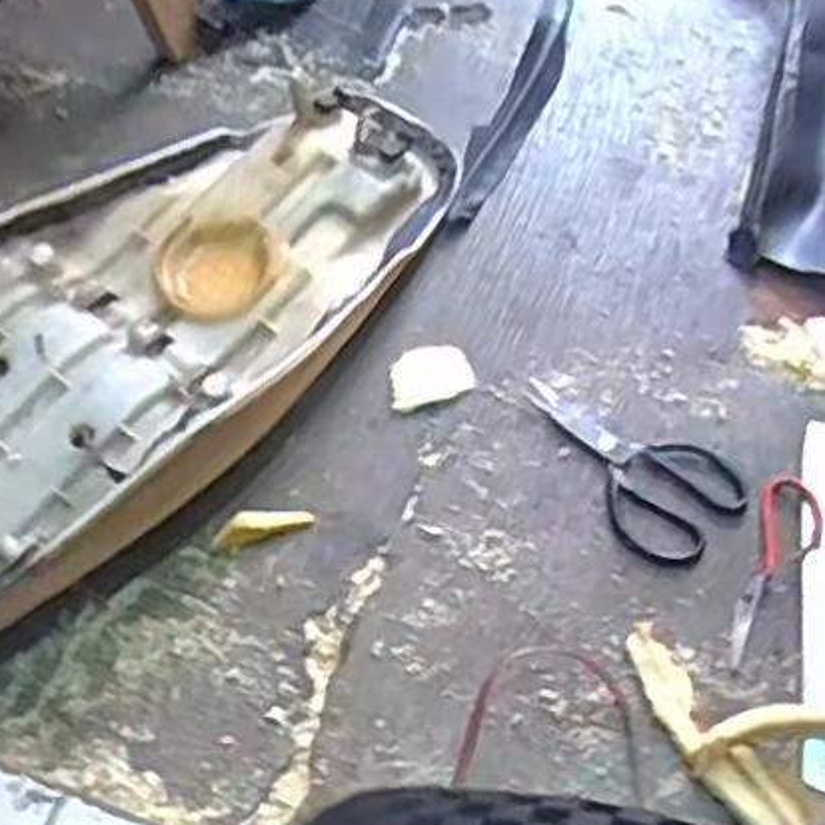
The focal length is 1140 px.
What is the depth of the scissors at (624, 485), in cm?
94.9
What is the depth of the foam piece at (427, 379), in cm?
98.1
